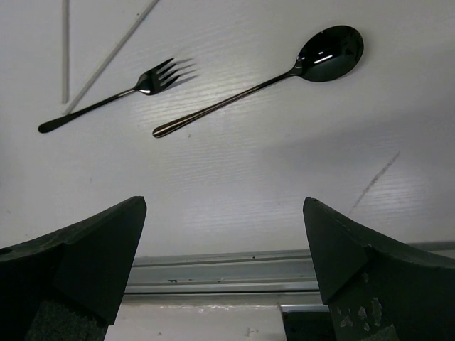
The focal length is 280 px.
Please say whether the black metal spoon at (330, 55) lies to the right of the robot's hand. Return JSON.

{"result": true}

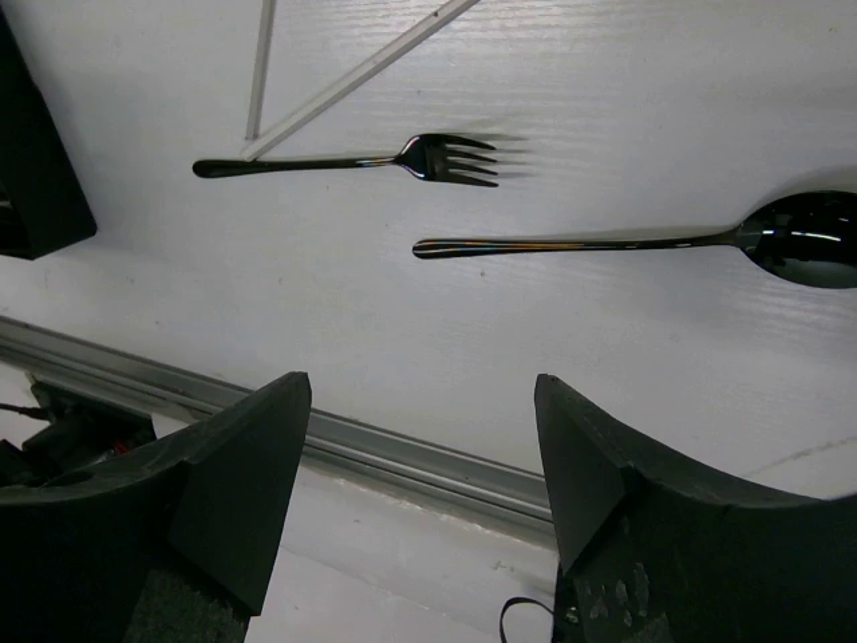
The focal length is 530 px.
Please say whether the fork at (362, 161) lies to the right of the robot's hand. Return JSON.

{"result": false}

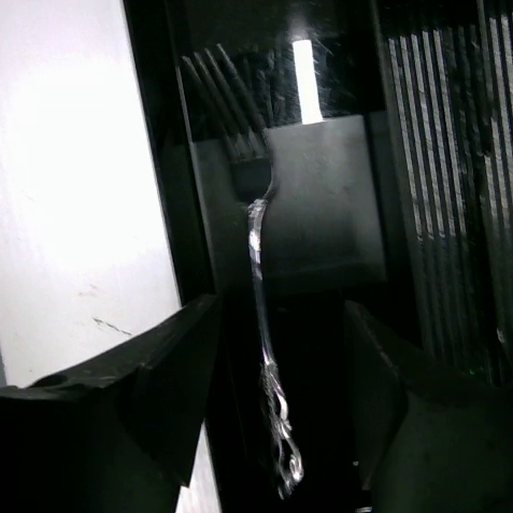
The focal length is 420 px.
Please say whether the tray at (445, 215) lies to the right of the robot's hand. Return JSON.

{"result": true}

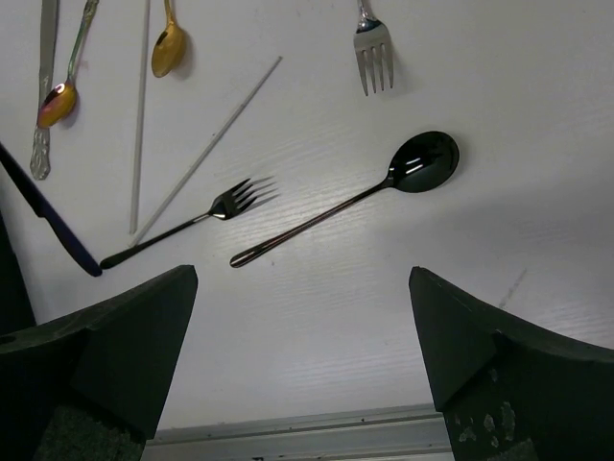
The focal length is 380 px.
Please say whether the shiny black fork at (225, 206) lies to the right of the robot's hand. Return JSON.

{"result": false}

